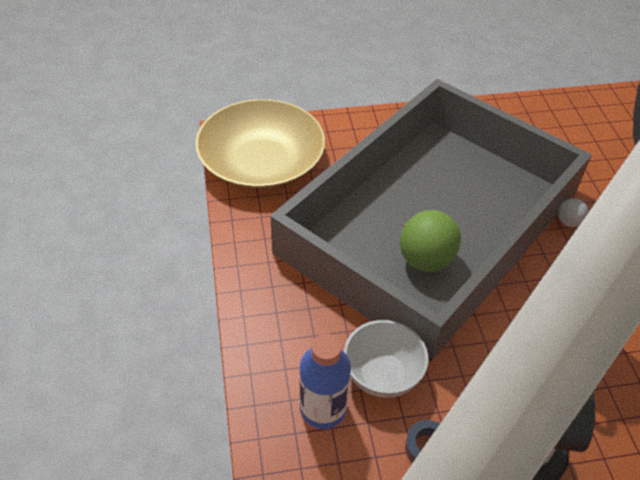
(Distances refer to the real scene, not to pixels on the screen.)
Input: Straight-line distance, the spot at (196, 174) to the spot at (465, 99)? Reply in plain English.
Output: Straight-line distance, the spot at (196, 174) to the spot at (465, 99): 1.203 metres.
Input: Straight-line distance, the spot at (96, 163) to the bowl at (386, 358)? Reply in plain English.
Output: Straight-line distance, the spot at (96, 163) to the bowl at (386, 358): 1.535 metres.
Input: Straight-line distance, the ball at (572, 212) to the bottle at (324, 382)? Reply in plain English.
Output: Straight-line distance, the ball at (572, 212) to the bottle at (324, 382): 0.462 metres.
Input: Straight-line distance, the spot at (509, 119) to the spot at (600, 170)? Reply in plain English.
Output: Straight-line distance, the spot at (509, 119) to the spot at (600, 170): 0.170 metres.
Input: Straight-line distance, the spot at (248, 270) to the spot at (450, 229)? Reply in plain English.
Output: Straight-line distance, the spot at (248, 270) to the spot at (450, 229): 0.269 metres.
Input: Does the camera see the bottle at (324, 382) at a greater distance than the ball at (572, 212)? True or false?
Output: false
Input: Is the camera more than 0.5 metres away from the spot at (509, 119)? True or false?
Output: true
